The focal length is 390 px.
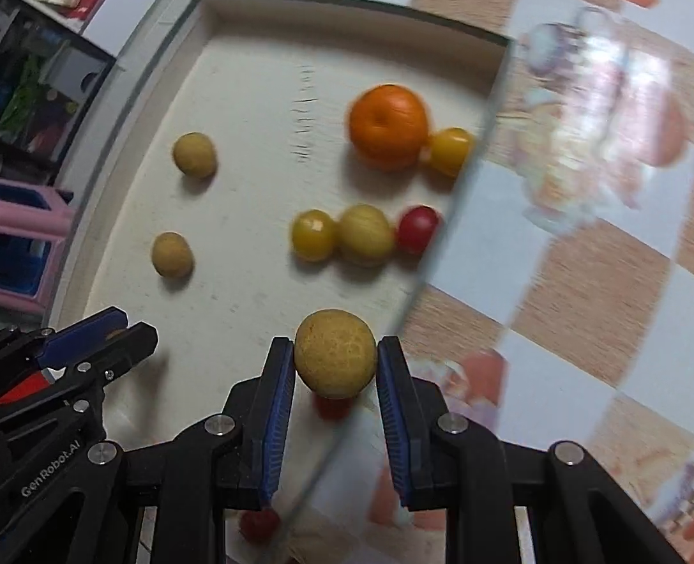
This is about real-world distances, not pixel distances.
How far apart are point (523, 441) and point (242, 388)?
131 millimetres

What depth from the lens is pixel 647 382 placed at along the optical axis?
5.50 inches

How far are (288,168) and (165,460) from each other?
0.530 ft

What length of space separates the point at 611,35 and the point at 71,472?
0.29 m

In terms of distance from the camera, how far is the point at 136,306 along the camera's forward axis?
0.23 m

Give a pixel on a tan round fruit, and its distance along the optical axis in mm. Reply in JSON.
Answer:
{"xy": [335, 354], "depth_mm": 112}

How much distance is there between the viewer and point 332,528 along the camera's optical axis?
0.18 meters

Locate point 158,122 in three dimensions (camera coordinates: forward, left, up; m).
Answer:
(0.234, 0.131, 0.109)

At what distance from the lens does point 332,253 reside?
190 millimetres

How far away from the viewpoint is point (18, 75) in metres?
0.83

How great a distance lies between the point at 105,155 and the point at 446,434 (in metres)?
0.25

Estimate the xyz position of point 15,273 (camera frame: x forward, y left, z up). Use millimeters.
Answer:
(928, 1060, 2)

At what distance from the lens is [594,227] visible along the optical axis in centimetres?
15.5

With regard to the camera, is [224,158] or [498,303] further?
[224,158]

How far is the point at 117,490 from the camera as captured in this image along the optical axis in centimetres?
6.0

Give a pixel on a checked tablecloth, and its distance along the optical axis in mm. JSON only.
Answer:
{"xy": [631, 231], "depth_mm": 149}

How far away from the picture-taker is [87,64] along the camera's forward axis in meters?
1.00

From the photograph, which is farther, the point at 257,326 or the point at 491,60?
the point at 257,326
